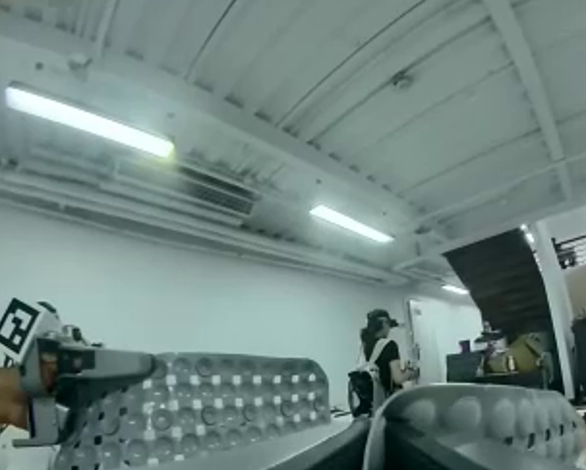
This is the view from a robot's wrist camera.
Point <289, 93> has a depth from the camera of 203.7 cm.
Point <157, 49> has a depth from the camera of 172.8 cm.
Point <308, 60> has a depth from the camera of 178.4 cm.
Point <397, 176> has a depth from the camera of 282.7 cm.
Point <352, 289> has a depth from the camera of 450.6 cm.
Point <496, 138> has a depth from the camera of 212.2 cm.
